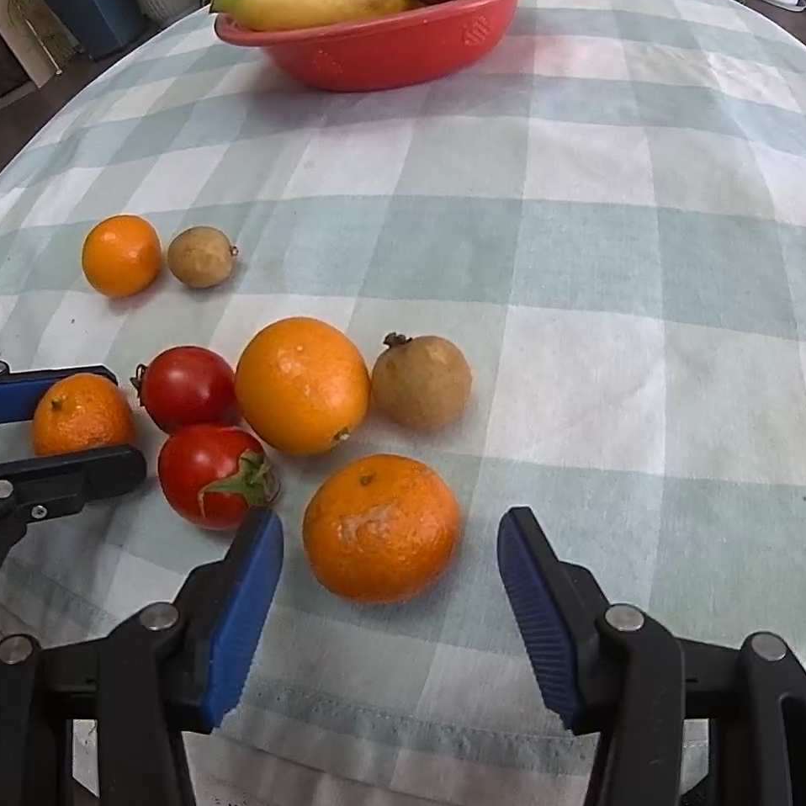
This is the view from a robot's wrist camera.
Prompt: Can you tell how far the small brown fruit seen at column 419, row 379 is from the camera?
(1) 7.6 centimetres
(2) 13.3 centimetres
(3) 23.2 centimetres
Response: (2) 13.3 centimetres

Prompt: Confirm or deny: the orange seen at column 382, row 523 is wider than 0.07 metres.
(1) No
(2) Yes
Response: (1) No

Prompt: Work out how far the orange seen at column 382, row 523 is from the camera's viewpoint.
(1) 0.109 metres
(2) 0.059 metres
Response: (1) 0.109 metres

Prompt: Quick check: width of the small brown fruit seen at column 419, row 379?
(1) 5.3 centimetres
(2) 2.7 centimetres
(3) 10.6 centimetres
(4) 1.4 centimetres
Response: (2) 2.7 centimetres

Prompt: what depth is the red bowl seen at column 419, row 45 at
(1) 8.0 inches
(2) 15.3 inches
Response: (1) 8.0 inches

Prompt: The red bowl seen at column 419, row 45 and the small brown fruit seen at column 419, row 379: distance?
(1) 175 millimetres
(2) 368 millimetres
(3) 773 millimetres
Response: (1) 175 millimetres

